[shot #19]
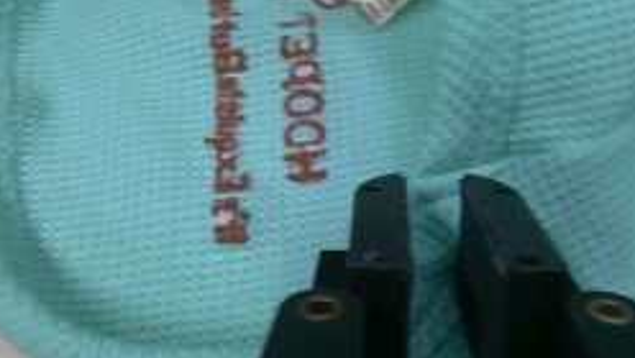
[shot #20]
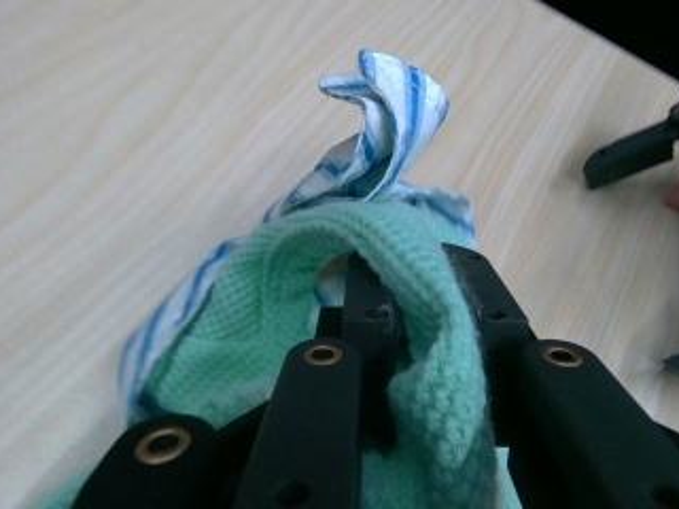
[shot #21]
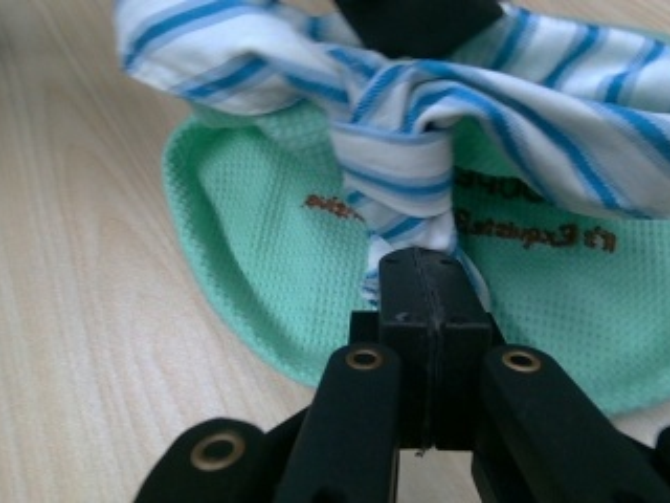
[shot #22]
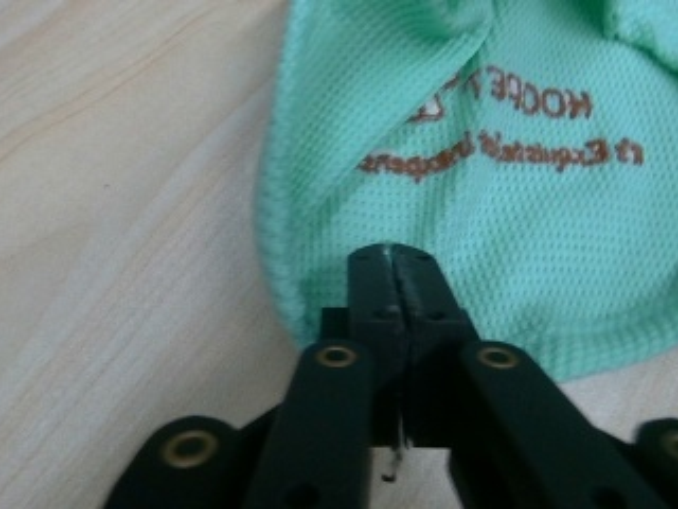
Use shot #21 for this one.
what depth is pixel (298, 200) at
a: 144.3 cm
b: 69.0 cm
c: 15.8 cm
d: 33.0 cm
c

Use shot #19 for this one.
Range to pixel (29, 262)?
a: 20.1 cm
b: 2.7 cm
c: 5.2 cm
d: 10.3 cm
d

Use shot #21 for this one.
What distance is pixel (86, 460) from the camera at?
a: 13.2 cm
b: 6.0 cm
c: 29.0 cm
a

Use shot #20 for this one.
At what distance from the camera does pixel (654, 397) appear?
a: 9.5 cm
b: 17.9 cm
b

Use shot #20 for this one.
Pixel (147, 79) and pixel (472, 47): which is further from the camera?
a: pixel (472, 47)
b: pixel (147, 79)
a

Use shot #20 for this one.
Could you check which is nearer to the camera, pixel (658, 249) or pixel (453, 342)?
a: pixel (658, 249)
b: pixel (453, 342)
b

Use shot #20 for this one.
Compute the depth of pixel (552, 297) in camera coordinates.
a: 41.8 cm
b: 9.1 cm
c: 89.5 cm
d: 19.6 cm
d

